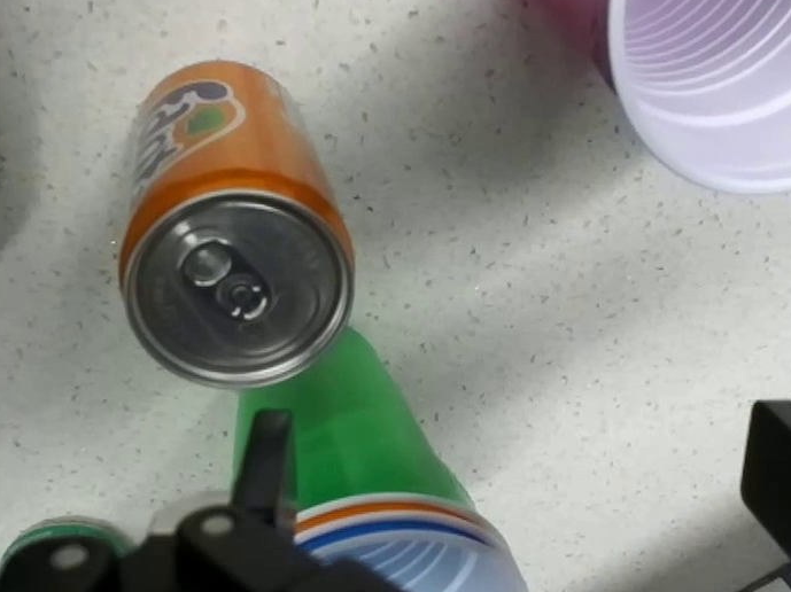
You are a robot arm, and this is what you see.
The width across the orange Fanta can works out to 5 cm.
In camera coordinates, the magenta cup has a depth of 21 cm.
